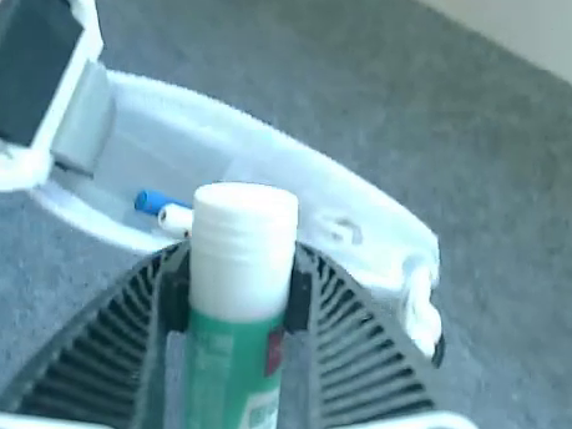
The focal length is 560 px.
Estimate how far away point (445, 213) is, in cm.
36.3
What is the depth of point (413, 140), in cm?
40.5
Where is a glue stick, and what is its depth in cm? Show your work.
Location: (244, 221)
Edge pixels: (190, 313), (282, 321)
Span in the image = sqrt((282 - 190)^2 + (321 - 313)^2) = 92 px
Actual span ≈ 1.9 cm
Distance = focal length * actual span / span in the image = 560 * 1.9 / 92 = 11.6 cm
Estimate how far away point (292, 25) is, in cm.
49.8
